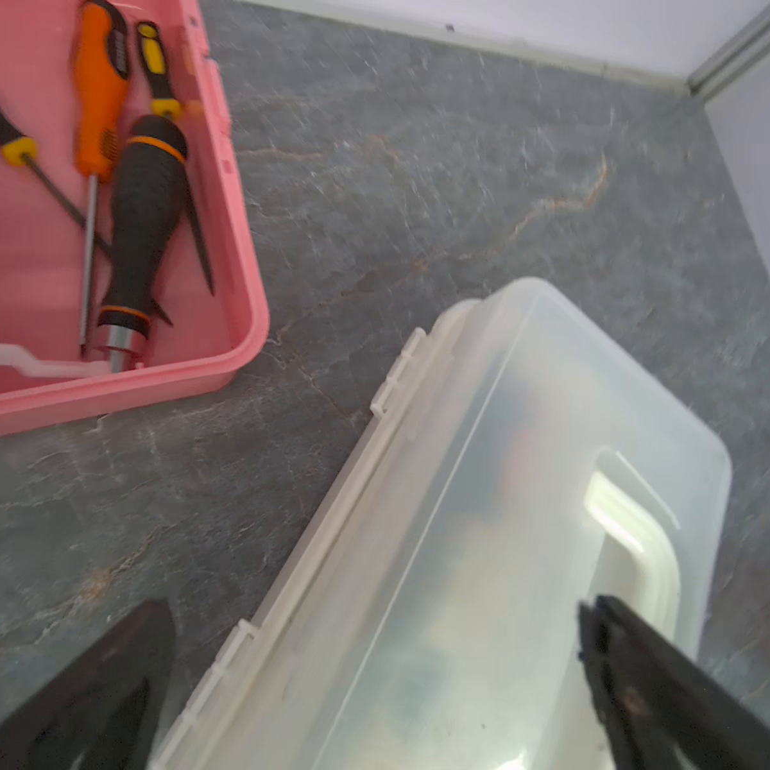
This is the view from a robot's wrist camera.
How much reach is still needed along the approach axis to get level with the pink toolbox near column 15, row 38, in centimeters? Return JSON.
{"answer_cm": 25.4}
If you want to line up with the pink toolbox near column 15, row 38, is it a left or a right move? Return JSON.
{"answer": "left"}
